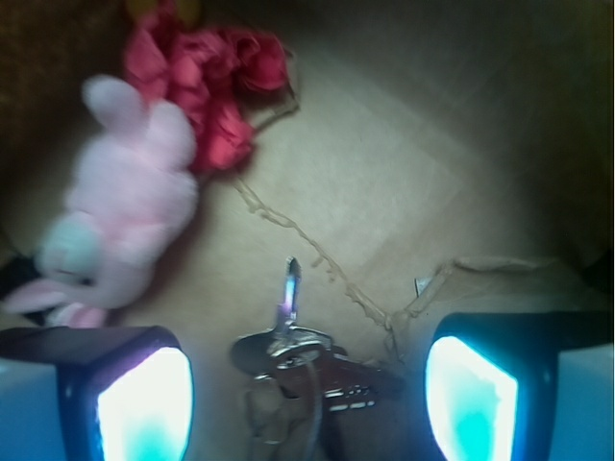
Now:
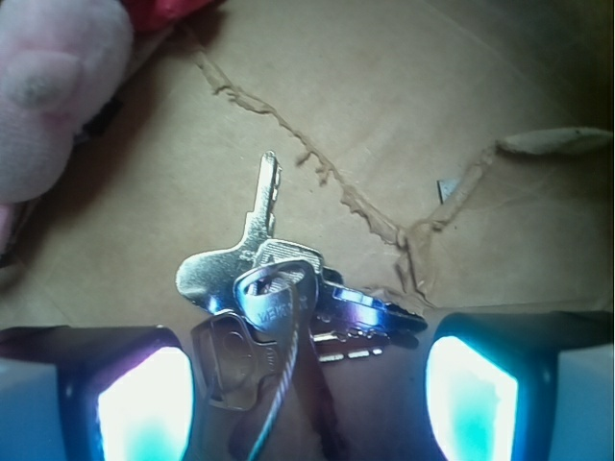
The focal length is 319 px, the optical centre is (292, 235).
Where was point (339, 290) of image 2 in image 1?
[344, 362]
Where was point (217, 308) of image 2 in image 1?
[258, 374]
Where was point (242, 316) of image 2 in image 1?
[276, 380]
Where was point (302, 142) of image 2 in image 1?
[316, 249]
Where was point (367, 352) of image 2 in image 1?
[364, 404]
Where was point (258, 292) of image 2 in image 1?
[287, 365]
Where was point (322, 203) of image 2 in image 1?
[331, 295]
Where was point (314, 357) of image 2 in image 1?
[326, 408]
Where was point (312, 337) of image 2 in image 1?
[325, 394]
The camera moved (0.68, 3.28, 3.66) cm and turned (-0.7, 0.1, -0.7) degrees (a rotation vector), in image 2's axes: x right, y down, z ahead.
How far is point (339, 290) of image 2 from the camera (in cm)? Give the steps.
Same point in image 1: (344, 362)
Lens distortion: small
Without the rotation = (344, 362) rotated by (0.7, -0.1, 0.7) degrees = (342, 358)
Parallax in y = 358 − 290 = 68 px
Pixels from centre = 358 − 235 = 123 px
Depth = (focal length × move down − pixels from centre × move ahead) ÷ parallax = (319 × 3.28 − 123 × 3.66) ÷ 68 = (1046.32 − 450.18) ÷ 68 = 596.14 ÷ 68 = 8.8 cm
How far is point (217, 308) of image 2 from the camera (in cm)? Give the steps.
Same point in image 1: (258, 374)
Lens distortion: small
Without the rotation = (258, 374) rotated by (0.7, -0.1, 0.7) degrees = (256, 369)
Parallax in y = 369 − 308 = 61 px
Pixels from centre = 369 − 235 = 134 px
Depth = (focal length × move down − pixels from centre × move ahead) ÷ parallax = (319 × 3.28 − 134 × 3.66) ÷ 61 = (1046.32 − 490.44) ÷ 61 = 555.88 ÷ 61 = 9.1 cm
